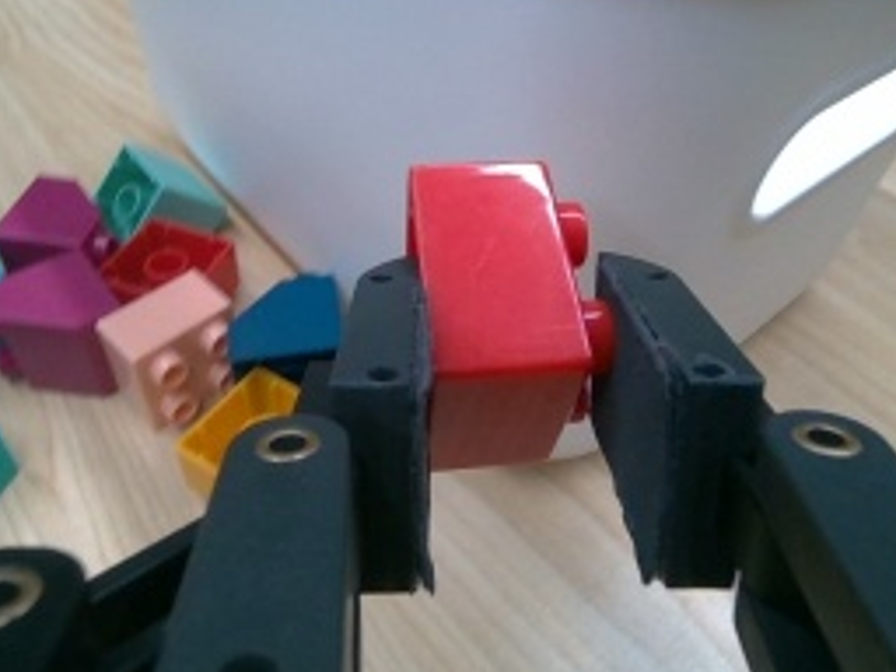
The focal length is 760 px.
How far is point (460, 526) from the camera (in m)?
0.206
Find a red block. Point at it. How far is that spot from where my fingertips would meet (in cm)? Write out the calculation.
Where the fingertips would meet: pixel (510, 306), depth ~ 11.2 cm
Red block: pixel (169, 250), depth ~ 24.3 cm
Forward = object depth - fingertip depth = 24.3 - 11.2 = 13.1 cm
Right of the fingertips ~ -9.9 cm
Down from the fingertips ~ -1.0 cm
Distance = sqrt(forward**2 + right**2 + down**2) = sqrt(13.1**2 + (-9.9)**2 + (-1.0)**2) = 16.5 cm
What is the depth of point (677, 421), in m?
0.072
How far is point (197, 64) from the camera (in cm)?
24.8
